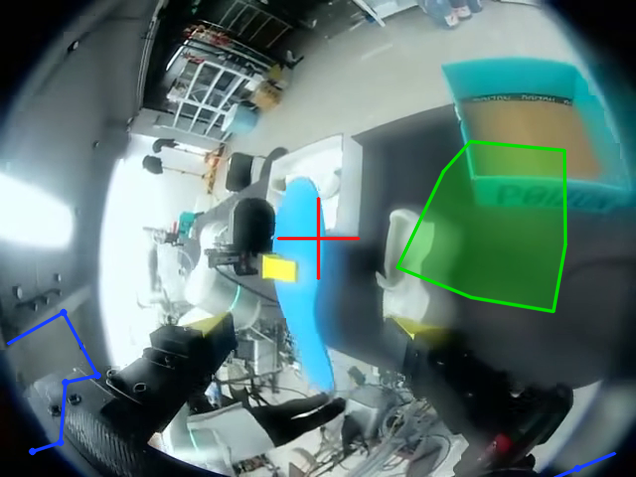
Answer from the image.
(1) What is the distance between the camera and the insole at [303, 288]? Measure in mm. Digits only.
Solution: 203
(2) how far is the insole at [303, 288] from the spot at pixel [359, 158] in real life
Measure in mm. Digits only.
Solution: 512
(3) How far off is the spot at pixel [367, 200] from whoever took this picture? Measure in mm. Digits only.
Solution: 580
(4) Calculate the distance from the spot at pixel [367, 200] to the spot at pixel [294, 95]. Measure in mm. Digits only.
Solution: 2706
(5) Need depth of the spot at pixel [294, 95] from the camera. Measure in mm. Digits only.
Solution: 2439
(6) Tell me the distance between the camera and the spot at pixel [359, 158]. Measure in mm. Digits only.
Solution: 593
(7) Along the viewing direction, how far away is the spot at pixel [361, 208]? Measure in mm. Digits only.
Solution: 592
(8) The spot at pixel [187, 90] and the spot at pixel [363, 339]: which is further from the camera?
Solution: spot at pixel [187, 90]
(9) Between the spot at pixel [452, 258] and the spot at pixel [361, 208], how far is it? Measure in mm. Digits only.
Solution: 292
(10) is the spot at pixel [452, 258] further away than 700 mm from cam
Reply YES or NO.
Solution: NO.
